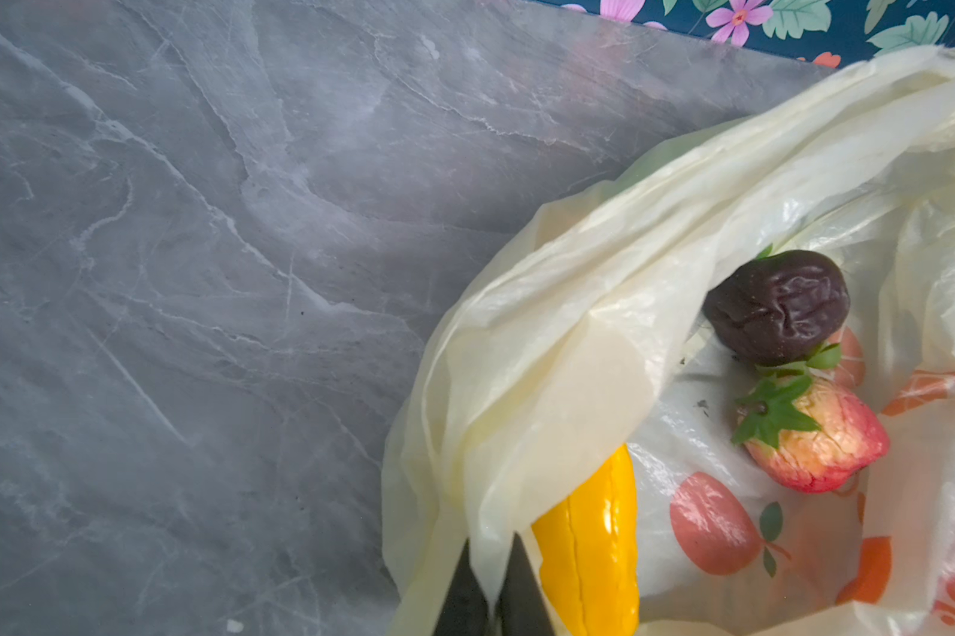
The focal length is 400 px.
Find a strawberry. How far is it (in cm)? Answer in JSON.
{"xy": [812, 434], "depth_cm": 18.6}
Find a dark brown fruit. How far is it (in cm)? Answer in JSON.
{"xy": [780, 304], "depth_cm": 20.0}
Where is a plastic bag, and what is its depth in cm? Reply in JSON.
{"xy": [952, 133], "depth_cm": 19.4}
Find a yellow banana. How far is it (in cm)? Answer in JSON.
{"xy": [585, 534], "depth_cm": 12.4}
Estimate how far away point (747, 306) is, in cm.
20.9
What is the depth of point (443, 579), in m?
0.09
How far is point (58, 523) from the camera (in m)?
0.14
